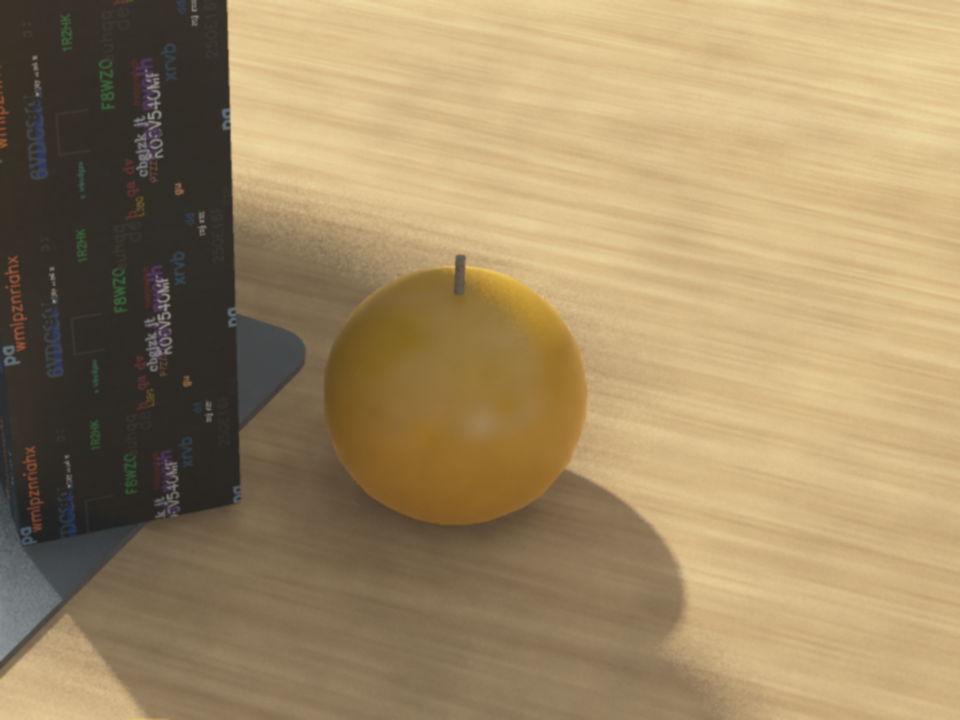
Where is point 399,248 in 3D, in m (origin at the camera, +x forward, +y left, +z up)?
(0.687, 0.024, 0.033)

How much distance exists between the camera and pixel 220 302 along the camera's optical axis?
0.543 meters

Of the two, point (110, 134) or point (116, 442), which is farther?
point (116, 442)

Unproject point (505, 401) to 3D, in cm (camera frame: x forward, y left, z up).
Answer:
(54.3, -0.6, -1.0)

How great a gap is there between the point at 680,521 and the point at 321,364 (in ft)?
0.377

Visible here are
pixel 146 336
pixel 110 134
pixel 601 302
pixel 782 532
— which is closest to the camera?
pixel 110 134

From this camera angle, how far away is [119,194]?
517mm

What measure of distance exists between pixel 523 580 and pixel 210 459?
8.3cm

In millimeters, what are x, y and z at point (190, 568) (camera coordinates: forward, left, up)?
(562, 71, -51)

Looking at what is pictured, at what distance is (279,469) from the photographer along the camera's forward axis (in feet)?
1.955

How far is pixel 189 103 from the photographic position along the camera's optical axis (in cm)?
51.1

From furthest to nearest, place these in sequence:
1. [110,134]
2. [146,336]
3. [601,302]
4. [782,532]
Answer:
[601,302] > [782,532] > [146,336] > [110,134]

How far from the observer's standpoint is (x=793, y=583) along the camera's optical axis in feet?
1.857

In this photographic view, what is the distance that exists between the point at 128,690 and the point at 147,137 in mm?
126

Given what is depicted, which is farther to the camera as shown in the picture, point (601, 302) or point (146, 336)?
point (601, 302)

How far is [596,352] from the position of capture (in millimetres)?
646

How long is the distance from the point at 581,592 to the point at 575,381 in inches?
2.02

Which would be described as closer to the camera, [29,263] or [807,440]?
[29,263]

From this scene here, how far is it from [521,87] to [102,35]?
0.297 meters

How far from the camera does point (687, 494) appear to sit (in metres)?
0.594

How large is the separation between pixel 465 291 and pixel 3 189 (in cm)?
11.5

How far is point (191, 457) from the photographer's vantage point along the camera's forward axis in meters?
0.565

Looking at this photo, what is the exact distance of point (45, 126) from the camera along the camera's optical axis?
50.1 centimetres
